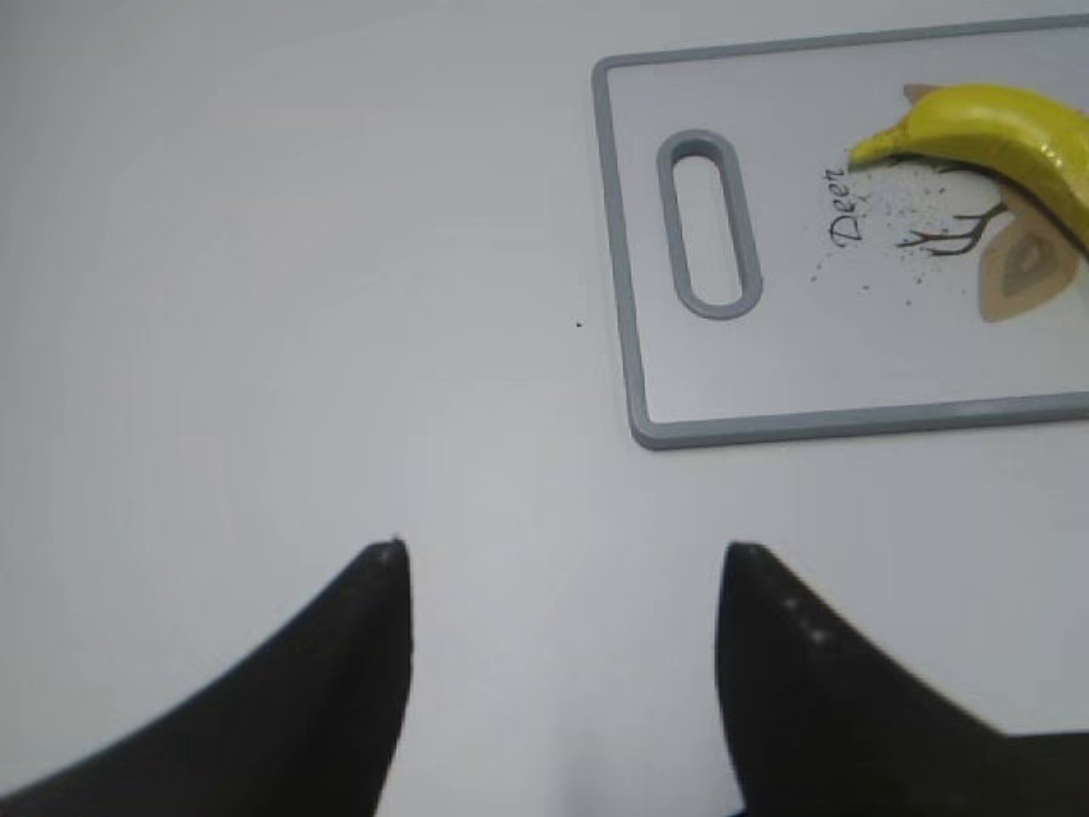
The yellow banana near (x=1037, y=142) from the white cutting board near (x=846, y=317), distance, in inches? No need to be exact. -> 5in
